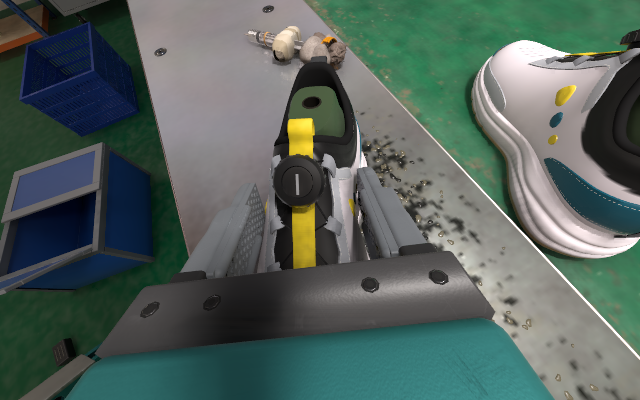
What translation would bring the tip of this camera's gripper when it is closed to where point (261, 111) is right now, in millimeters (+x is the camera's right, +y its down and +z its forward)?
(-66, -107, 130)

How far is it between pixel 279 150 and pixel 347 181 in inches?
1.65

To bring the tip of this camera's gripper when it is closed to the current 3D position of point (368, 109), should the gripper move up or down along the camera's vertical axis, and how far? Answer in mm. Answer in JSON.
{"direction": "up", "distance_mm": 103}

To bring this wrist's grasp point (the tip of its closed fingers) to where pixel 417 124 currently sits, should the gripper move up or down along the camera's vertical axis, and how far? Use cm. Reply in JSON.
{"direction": "up", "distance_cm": 8.0}

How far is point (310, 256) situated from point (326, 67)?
0.387ft

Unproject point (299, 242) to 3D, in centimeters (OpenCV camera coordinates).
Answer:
(-1.0, 2.1, 10.9)

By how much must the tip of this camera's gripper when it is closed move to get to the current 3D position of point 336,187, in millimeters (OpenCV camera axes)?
(16, -2, -44)

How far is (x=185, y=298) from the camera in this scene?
0.064 meters

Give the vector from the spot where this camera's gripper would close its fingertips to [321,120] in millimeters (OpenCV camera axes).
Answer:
(8, -37, -35)

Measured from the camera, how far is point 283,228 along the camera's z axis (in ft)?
0.370

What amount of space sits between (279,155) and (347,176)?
0.040 metres

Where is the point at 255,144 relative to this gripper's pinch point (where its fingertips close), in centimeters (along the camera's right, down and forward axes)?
(-6.8, -6.1, 11.0)

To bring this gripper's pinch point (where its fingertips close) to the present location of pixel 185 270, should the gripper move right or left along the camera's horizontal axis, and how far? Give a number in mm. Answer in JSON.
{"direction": "left", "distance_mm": 44}

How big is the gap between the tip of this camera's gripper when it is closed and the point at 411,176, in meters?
0.126

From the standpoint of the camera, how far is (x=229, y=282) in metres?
0.067

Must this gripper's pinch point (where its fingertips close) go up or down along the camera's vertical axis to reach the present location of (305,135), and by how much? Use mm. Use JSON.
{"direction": "up", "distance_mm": 24}

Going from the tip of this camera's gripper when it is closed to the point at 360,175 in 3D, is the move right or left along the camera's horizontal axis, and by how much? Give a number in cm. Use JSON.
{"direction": "right", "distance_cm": 3.2}

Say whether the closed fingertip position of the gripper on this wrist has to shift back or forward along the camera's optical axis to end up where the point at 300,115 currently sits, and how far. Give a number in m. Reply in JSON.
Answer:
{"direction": "back", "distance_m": 0.029}

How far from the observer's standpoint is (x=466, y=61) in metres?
0.290

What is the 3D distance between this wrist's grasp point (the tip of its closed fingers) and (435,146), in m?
0.164
